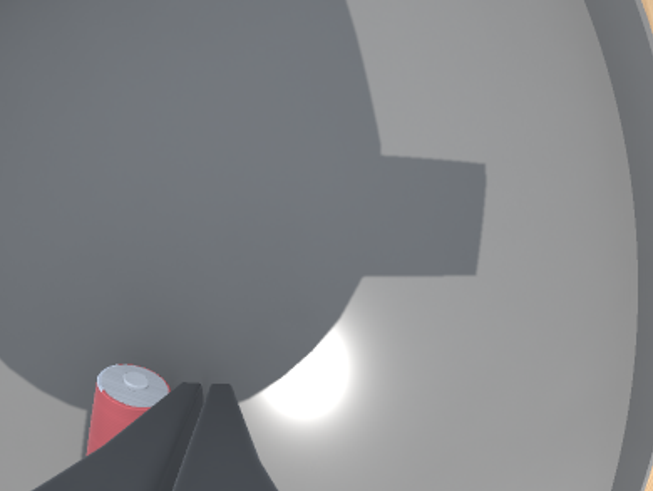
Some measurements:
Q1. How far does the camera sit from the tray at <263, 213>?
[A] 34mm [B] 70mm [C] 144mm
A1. [B]

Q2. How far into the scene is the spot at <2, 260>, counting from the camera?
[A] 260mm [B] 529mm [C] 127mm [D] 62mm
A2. [D]

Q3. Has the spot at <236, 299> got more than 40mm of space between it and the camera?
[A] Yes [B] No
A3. [A]

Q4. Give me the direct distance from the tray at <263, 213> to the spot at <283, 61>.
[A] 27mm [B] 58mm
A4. [A]

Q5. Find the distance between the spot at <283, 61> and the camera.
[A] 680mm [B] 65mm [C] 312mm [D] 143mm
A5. [B]

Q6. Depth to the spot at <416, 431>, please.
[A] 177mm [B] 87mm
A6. [B]

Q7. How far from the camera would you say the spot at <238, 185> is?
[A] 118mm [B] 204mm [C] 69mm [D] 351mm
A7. [C]

